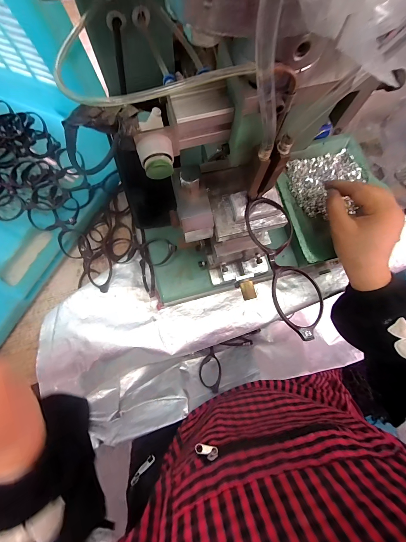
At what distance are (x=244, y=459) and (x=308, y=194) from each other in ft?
1.26

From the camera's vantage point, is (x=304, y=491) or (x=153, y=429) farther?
(x=153, y=429)

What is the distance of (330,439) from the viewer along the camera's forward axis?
0.24m

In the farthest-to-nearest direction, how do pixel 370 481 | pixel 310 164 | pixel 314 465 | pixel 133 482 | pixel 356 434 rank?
pixel 310 164 → pixel 133 482 → pixel 356 434 → pixel 314 465 → pixel 370 481

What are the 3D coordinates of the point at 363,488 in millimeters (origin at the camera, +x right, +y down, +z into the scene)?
(121, 164, 194)

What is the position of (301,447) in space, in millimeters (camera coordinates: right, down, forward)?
(93, 166, 242)

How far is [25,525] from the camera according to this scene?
224 millimetres

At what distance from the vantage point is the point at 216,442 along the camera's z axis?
0.27 metres

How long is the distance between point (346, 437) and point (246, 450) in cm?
9.6

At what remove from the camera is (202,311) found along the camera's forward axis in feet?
1.44

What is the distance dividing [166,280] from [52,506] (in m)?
0.27

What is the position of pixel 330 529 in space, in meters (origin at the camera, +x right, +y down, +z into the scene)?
(0.086, 0.173, 0.173)

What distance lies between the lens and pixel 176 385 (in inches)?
17.33

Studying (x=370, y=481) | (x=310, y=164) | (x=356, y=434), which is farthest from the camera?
(x=310, y=164)

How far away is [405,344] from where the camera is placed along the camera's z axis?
0.33 meters

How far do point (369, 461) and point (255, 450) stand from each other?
0.10 metres

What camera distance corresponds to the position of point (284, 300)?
44.6cm

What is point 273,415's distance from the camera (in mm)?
317

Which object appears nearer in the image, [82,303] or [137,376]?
[82,303]

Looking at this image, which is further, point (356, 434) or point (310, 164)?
point (310, 164)

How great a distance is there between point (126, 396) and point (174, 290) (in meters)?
0.23

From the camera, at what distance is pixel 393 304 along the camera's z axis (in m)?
0.33

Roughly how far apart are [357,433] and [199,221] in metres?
0.27
